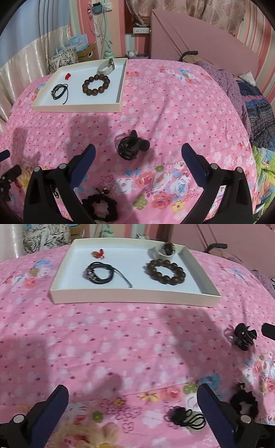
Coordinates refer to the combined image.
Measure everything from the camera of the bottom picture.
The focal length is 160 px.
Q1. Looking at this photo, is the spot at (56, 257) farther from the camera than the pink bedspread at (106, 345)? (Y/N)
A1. Y.

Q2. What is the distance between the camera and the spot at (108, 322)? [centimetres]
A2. 25.4 centimetres.

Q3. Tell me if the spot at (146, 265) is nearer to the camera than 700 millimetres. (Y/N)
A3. Y.

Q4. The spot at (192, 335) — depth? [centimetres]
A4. 26.3 centimetres.

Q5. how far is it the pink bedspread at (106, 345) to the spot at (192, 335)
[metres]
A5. 0.147 metres.

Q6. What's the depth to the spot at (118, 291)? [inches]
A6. 10.1 inches.

